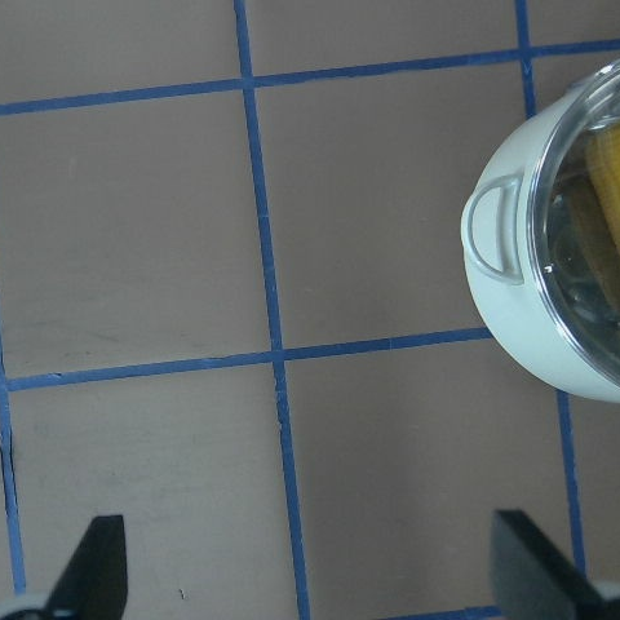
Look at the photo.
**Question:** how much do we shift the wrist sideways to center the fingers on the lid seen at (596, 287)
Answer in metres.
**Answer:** right: 0.249 metres

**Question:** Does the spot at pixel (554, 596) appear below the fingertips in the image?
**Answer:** yes

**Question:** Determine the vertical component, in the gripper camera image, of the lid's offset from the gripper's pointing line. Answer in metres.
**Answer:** up: 0.044 metres

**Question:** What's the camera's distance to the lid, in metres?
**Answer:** 0.460 metres

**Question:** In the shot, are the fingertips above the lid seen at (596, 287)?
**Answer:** no

